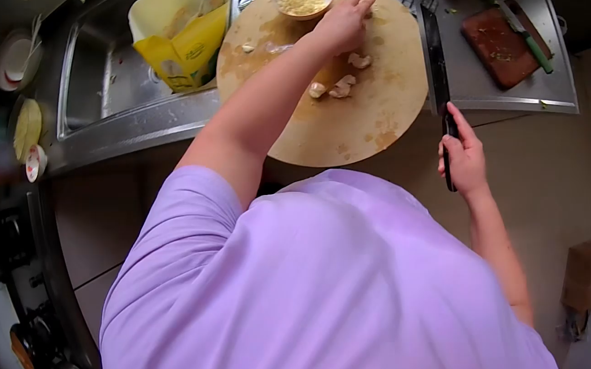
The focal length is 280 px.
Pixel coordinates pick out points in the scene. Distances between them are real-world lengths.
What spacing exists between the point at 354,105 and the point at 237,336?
42.4 centimetres

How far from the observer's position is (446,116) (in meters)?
0.37

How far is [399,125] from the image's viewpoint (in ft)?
1.52

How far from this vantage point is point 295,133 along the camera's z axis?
48.5 cm

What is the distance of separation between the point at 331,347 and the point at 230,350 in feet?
0.20

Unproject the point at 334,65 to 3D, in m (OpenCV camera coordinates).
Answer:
(0.063, -0.215, 0.470)

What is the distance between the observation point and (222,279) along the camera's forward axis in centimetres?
16.6

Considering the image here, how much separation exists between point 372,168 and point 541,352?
108.3 cm

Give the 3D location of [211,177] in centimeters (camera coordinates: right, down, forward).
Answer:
(-7.2, -0.6, 23.1)

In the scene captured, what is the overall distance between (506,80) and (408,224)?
47.7 cm

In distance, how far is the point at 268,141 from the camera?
304 millimetres

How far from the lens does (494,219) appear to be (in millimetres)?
326

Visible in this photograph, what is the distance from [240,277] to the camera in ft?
0.56

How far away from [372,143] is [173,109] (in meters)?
0.44

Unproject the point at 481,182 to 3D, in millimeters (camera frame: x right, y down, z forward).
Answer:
(263, -5, 338)

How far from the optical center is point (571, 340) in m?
1.10

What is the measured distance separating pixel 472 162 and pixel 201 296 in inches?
14.71

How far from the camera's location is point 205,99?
0.57 meters
